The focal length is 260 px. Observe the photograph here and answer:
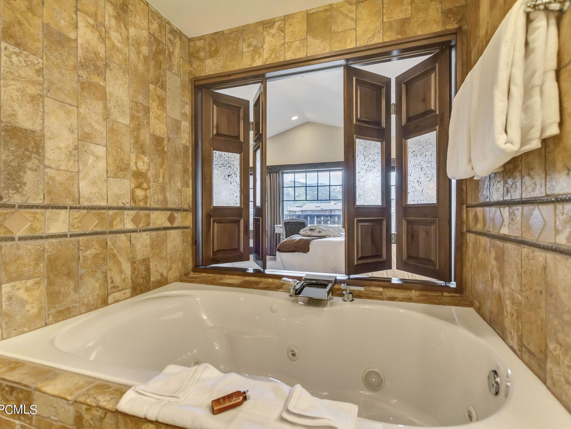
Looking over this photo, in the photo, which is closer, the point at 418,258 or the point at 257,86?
the point at 418,258

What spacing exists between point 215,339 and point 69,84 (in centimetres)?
162

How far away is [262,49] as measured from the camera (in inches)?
82.2

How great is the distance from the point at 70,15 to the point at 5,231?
111cm

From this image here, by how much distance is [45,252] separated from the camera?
120 centimetres

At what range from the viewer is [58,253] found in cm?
125

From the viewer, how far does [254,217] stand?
240 cm

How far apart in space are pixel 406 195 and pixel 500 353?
49.0 inches

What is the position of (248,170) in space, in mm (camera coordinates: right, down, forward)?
(-355, -422, 2510)

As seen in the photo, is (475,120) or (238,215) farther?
(238,215)

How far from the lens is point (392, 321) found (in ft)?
4.64

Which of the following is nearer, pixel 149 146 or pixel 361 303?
pixel 361 303

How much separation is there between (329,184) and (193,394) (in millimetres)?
5913

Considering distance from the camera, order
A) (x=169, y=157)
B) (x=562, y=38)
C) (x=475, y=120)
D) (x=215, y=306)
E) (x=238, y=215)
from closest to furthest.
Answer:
1. (x=562, y=38)
2. (x=475, y=120)
3. (x=215, y=306)
4. (x=169, y=157)
5. (x=238, y=215)

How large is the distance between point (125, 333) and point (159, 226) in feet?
2.56

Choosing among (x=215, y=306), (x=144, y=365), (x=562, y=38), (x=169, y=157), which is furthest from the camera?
(x=169, y=157)

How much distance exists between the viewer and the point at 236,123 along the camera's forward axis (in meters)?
2.46

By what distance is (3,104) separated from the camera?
1.06 meters

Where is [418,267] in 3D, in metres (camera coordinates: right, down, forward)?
(0.97, 0.38, 1.96)

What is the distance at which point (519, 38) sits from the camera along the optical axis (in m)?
0.79

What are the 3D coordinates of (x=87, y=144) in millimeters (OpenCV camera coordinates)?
(-1069, -376, 1391)

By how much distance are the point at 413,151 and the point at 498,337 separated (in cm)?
133

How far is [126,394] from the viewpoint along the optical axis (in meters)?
0.71
